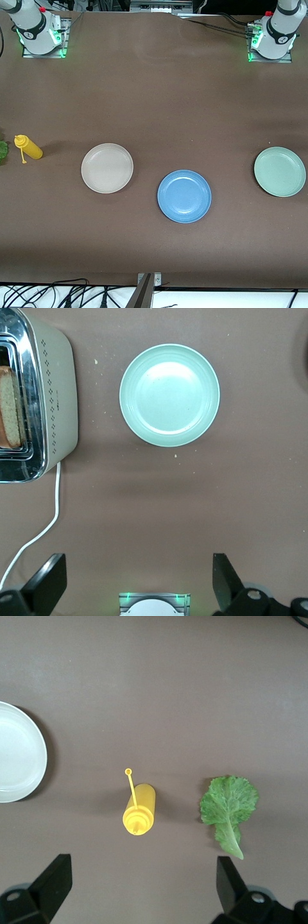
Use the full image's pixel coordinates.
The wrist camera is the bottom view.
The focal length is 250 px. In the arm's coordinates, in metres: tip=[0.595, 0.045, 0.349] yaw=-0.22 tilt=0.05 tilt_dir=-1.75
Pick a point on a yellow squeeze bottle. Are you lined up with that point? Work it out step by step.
Yellow squeeze bottle: at (139, 811)
Going straight down, the gripper lands at: (155, 772)
Offset right in the image ≈ -0.024 m
Offset up in the image ≈ -0.036 m
Image right, in the arm's axes = (cos(yaw), sin(yaw)) = (cos(-0.22), sin(-0.22)) = (0.976, -0.218)
Image up, in the arm's axes = (-sin(yaw), cos(yaw)) = (0.218, 0.976)
Move = offset right · image right + offset up · image up = -0.024 · (0.976, -0.218) + (-0.036) · (0.218, 0.976) = (-0.031, -0.030) m
Goal = tip + move = (0.595, 0.045) + (-0.031, -0.030) = (0.564, 0.015) m
Distance to move = √((-0.031)² + (-0.030)²) = 0.043 m
Lined up (within 0.02 m)? 0.043 ≥ 0.02, so no
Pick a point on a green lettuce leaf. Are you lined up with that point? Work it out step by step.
Green lettuce leaf: at (228, 801)
Going straight down, the gripper lands at: (155, 772)
Offset right in the image ≈ 0.148 m
Offset up in the image ≈ -0.061 m
Image right, in the arm's axes = (cos(yaw), sin(yaw)) = (cos(-0.22), sin(-0.22)) = (0.976, -0.218)
Image up, in the arm's axes = (-sin(yaw), cos(yaw)) = (0.218, 0.976)
Move = offset right · image right + offset up · image up = 0.148 · (0.976, -0.218) + (-0.061) · (0.218, 0.976) = (0.131, -0.092) m
Goal = tip + move = (0.595, 0.045) + (0.131, -0.092) = (0.726, -0.047) m
Distance to move = √(0.131² + (-0.092)²) = 0.160 m
Lined up (within 0.02 m)? 0.160 ≥ 0.02, so no
